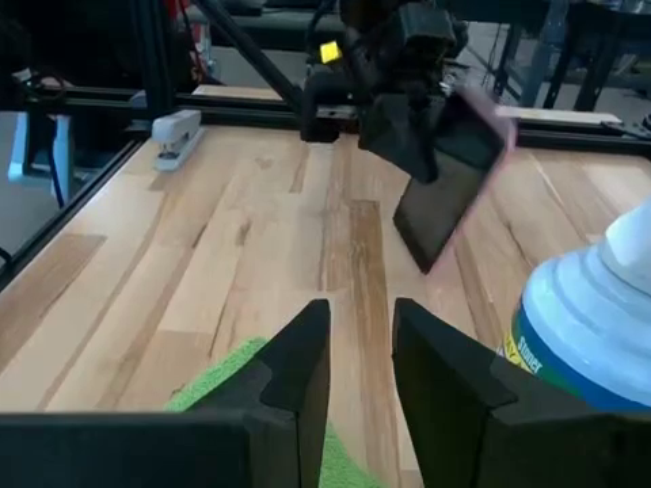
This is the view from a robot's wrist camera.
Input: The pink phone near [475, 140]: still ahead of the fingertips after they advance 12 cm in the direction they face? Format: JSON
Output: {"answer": true}
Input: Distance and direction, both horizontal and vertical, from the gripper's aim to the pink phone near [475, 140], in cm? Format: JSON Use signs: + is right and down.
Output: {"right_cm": 9.4, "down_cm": -1.8}
